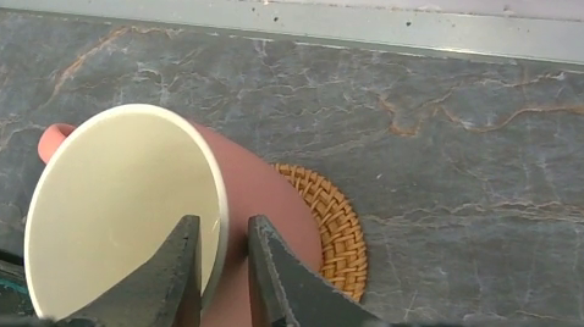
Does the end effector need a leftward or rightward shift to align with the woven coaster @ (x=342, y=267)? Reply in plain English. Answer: In the photo, the woven coaster @ (x=342, y=267) is found to the right of the gripper.
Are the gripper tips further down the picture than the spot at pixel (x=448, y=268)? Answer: No.
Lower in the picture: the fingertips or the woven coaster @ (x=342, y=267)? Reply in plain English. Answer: In the picture, the woven coaster @ (x=342, y=267) appears lower than the fingertips.
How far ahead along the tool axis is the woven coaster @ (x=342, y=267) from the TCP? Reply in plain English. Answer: Along the tool axis, the woven coaster @ (x=342, y=267) sits beyond the tool tip by 31 millimeters.
